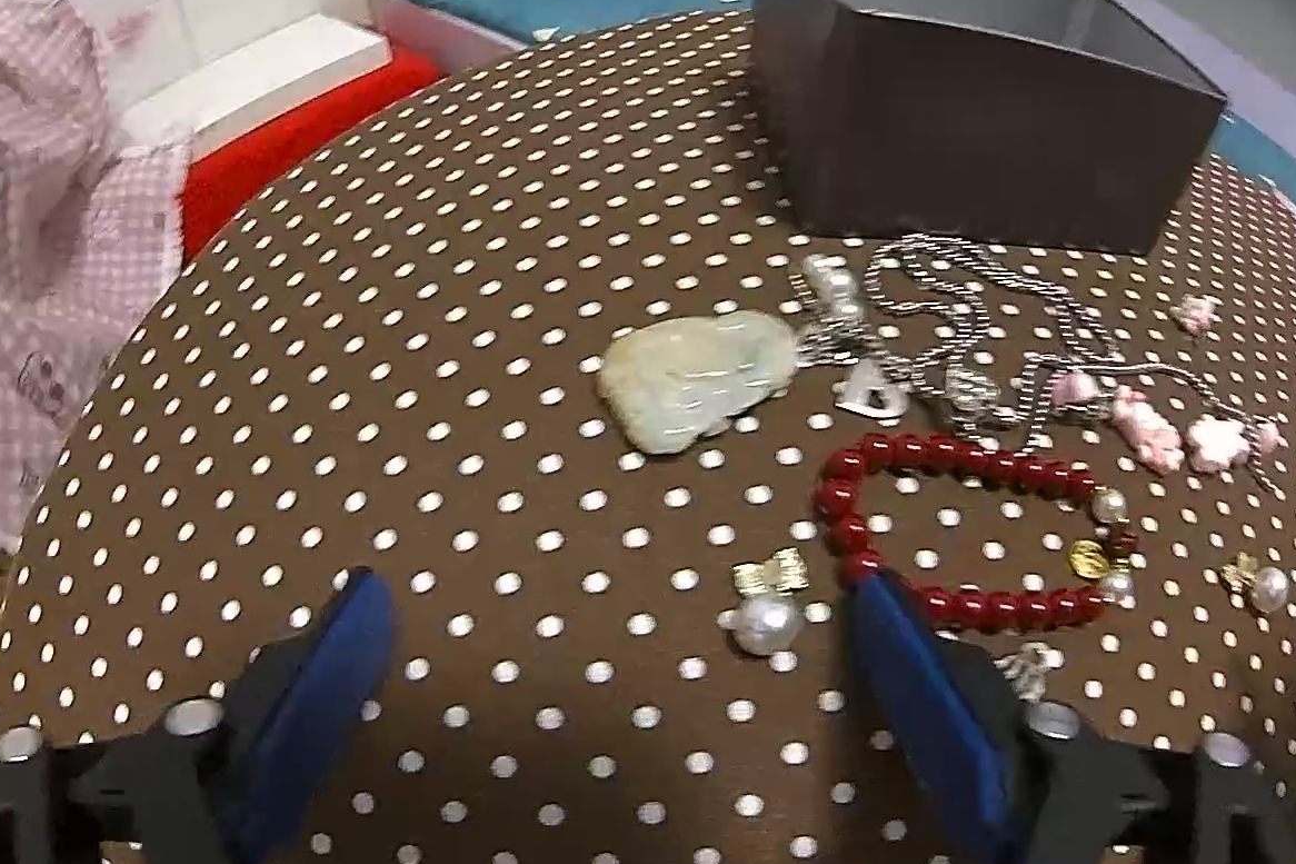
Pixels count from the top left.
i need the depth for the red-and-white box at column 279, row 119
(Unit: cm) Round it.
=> Roughly 91 cm.
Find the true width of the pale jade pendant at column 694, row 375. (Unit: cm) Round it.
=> I'd estimate 3 cm.
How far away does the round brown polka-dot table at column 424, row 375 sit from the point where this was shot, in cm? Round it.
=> 15 cm from the camera.
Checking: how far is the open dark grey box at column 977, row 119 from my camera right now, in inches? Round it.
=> The camera is 6 in from the open dark grey box at column 977, row 119.
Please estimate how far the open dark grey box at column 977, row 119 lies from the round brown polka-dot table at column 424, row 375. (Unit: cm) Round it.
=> Roughly 15 cm in a straight line.
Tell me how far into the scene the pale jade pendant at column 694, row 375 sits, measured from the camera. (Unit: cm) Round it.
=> Approximately 14 cm.
